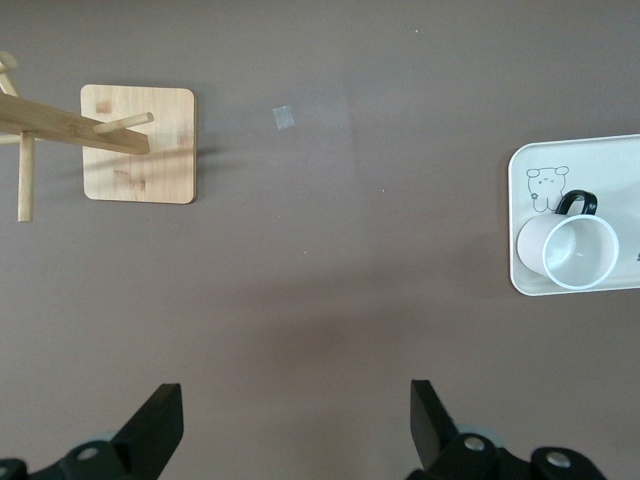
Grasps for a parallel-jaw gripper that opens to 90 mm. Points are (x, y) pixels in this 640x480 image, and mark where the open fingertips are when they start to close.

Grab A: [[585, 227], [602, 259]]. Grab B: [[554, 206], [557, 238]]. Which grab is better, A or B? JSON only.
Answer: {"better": "B", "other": "too_narrow"}

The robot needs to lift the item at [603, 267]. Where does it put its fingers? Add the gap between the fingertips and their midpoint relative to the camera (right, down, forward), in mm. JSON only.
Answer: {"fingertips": [[575, 236], [598, 200]], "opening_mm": 54, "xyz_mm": [344, -34, 502]}

